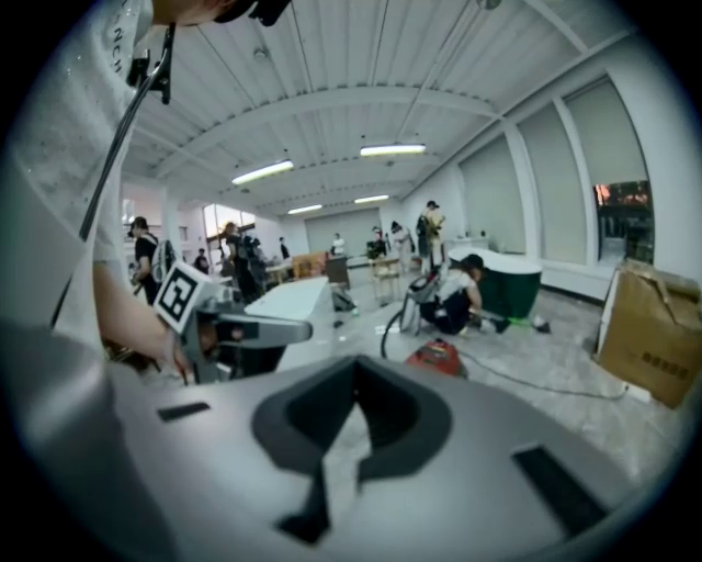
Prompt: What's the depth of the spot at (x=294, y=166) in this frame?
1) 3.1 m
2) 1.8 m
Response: 1

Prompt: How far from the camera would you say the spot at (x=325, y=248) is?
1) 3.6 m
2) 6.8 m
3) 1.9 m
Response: 2

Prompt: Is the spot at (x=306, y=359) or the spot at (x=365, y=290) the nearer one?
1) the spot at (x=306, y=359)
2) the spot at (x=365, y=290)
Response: 1

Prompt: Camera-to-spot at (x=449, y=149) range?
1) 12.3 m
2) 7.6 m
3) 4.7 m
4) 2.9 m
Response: 4

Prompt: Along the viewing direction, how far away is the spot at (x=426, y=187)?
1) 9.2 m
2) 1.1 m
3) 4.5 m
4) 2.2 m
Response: 3

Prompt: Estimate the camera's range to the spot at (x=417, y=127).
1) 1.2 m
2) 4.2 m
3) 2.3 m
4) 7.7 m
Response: 3

